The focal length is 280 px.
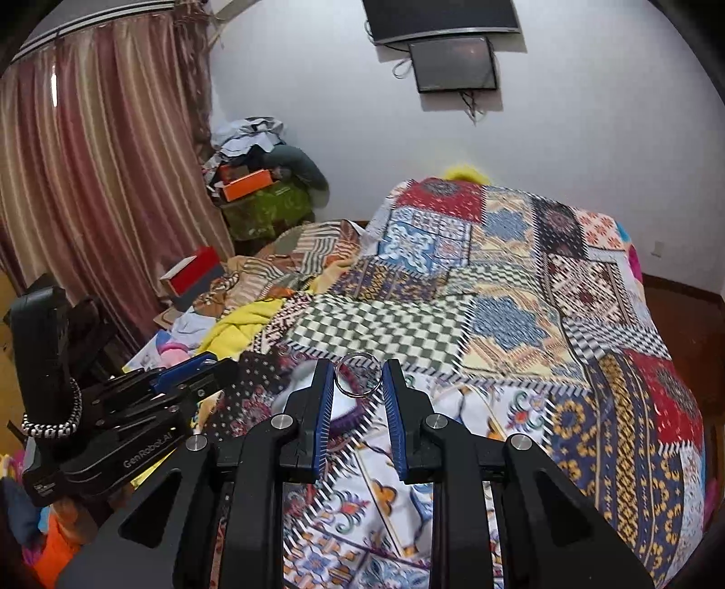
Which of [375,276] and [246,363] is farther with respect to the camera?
[375,276]

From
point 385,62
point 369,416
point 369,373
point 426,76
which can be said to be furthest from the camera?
point 385,62

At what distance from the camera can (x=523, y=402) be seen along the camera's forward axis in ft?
0.790

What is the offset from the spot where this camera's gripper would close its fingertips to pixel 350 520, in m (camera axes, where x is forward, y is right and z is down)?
(0.070, -0.004, 0.167)

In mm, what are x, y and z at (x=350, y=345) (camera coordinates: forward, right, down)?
(378, -5, 62)

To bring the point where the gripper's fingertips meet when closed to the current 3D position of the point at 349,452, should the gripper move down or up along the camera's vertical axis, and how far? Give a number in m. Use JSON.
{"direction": "down", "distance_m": 0.122}

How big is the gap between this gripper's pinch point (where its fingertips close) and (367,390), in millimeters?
207

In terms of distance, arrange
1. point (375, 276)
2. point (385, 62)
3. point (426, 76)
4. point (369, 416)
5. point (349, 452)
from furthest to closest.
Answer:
point (385, 62) → point (426, 76) → point (375, 276) → point (369, 416) → point (349, 452)

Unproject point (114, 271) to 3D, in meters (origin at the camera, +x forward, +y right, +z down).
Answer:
(1.182, -1.391, -0.167)

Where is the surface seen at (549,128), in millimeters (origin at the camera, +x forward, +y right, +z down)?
(891, 931, -812)

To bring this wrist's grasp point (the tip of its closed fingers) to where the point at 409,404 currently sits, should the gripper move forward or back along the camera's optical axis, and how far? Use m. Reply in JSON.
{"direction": "back", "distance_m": 0.043}

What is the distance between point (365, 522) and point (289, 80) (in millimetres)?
1967

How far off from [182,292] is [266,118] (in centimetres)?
112.0

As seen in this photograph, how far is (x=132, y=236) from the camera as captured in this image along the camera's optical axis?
1266 mm

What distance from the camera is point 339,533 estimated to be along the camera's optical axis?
0.619 ft

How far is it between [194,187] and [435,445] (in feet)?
6.368

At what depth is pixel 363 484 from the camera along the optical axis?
230 millimetres

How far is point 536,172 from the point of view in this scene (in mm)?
1080

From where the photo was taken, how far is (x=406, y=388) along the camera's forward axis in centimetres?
9.5

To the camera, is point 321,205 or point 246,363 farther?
point 321,205

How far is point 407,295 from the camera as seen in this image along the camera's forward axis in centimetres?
54.5

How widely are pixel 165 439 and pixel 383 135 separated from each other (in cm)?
160.5

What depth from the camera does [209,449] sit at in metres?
0.062

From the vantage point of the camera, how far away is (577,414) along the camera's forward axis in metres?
0.204

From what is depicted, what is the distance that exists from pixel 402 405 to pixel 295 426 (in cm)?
3.5

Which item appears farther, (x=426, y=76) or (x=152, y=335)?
(x=152, y=335)

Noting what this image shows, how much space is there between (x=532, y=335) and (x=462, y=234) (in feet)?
1.221
